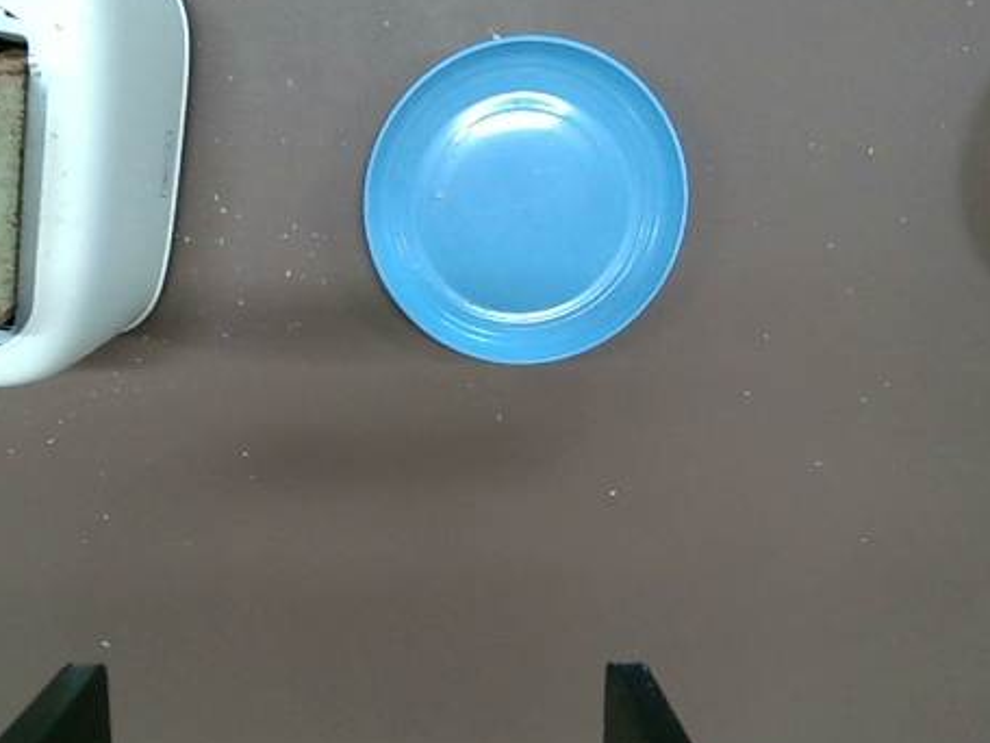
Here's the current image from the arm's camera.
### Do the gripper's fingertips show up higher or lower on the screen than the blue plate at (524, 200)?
In the picture, the gripper's fingertips appear lower than the blue plate at (524, 200).

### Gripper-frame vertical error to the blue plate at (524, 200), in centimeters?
Shift 13.2 cm up.

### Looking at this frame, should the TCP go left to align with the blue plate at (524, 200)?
Nope.

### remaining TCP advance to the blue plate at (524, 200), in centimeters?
Something like 38.1 cm.

